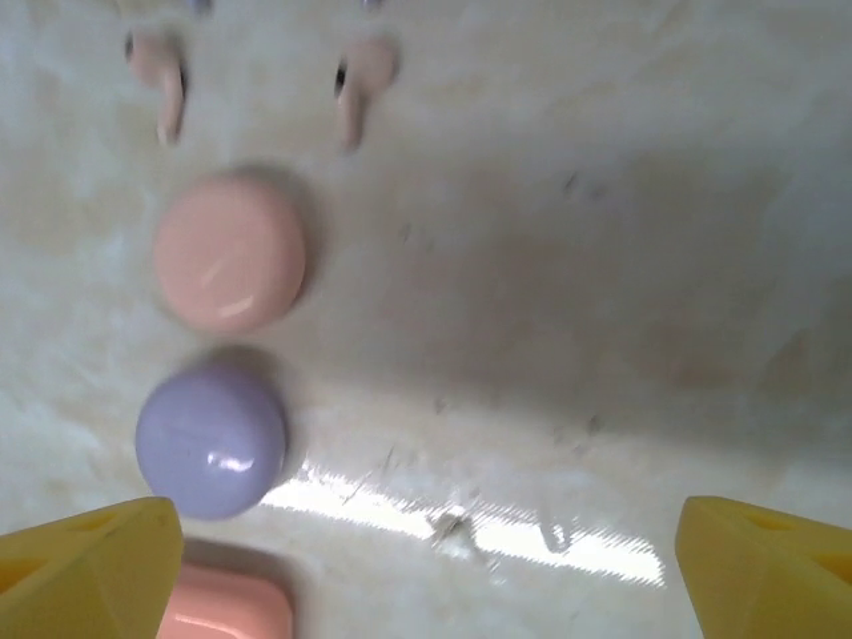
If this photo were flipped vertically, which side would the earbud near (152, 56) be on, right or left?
left
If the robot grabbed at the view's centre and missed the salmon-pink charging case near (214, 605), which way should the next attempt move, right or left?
left
